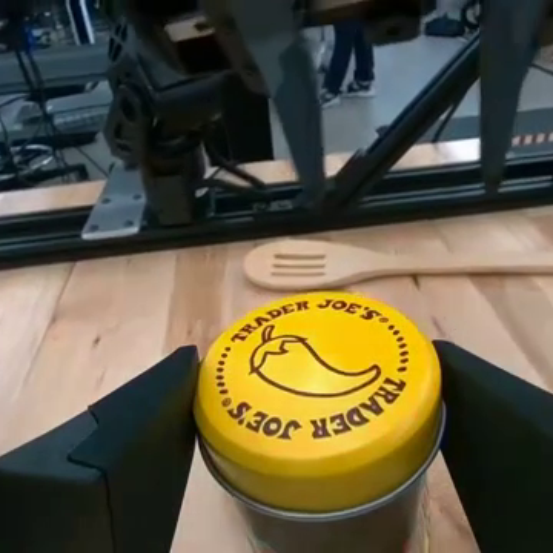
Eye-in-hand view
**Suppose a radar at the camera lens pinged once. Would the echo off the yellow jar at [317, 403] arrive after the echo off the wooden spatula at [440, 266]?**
no

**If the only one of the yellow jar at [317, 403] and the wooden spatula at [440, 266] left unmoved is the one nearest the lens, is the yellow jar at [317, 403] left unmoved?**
yes

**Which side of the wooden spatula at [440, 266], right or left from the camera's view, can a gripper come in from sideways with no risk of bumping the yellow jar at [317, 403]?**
right

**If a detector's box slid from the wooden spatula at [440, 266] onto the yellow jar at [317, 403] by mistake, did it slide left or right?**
left

